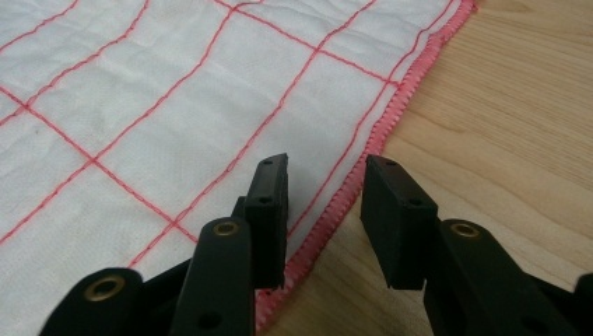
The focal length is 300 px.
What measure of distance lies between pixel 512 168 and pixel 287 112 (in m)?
0.093

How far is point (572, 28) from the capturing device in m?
0.152

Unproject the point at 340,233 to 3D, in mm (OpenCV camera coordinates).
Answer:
(16, 23, 108)

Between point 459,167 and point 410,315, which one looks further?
point 459,167

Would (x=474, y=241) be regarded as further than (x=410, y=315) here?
No

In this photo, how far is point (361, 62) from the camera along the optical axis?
5.73 inches

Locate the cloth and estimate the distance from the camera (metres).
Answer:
(153, 111), 0.136 metres

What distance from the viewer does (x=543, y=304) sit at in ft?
0.159

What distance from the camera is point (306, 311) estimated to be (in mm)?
96

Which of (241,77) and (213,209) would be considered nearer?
(213,209)

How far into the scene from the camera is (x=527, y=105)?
0.131 m

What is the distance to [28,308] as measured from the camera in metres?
0.100

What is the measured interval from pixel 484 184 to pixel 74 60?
0.648 ft

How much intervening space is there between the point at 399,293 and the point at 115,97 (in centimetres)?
14.5

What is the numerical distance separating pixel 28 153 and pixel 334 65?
0.140 metres

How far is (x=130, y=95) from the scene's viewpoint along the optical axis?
140mm

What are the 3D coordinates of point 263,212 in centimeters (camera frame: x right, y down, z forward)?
(-0.7, 1.0, 7.2)

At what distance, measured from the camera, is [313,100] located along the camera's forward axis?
0.445 ft
